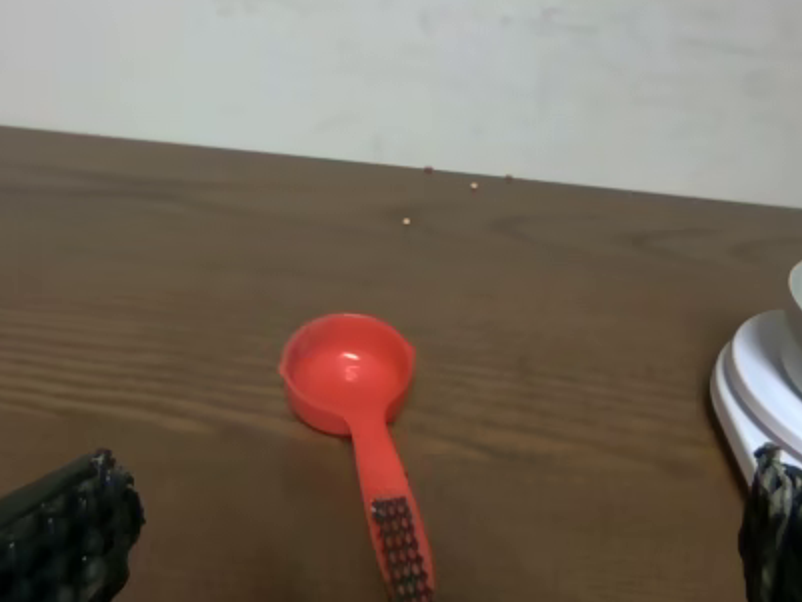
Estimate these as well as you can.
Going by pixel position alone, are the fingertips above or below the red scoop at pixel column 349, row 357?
Below
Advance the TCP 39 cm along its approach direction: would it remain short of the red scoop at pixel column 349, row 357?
Nope
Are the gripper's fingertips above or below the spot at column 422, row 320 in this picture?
Below
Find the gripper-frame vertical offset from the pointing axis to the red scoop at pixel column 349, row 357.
12.2 cm down
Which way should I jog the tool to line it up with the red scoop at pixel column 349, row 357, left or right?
Left
